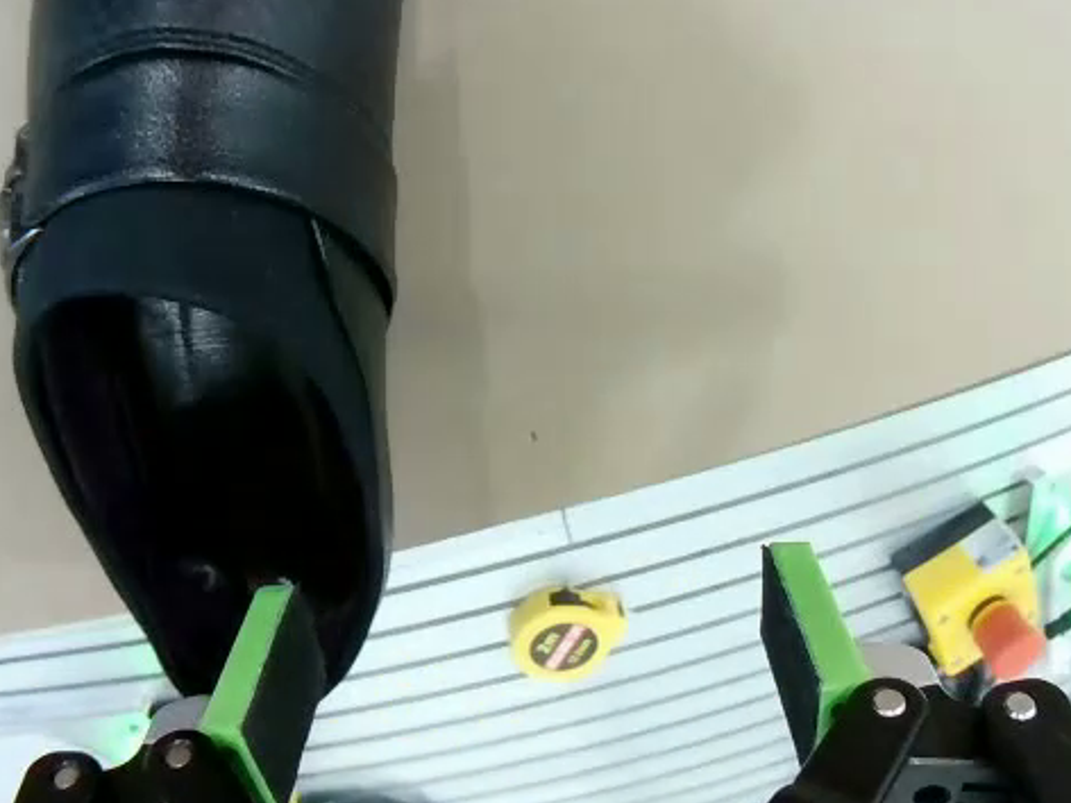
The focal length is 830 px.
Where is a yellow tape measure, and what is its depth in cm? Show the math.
Location: (568, 631)
Edge pixels: (511, 634), (622, 634)
Size in pixels = 622 - 511 = 111 px
Physical size: about 6.3 cm
Distance = focal length * physical size / size in pixels = 830 * 6.3 / 111 = 47.1 cm
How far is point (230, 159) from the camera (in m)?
0.116
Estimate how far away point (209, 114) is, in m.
0.117
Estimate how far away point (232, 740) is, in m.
0.101
